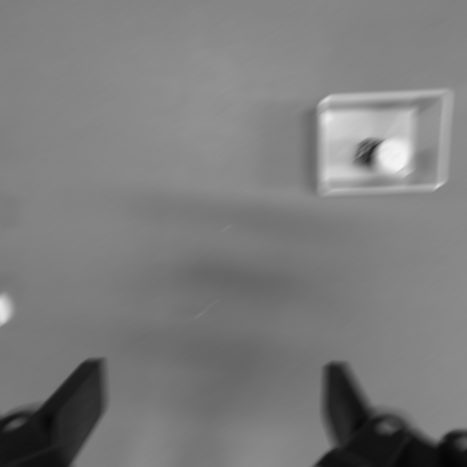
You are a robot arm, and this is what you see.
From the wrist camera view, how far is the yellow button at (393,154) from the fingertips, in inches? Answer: 14 inches.
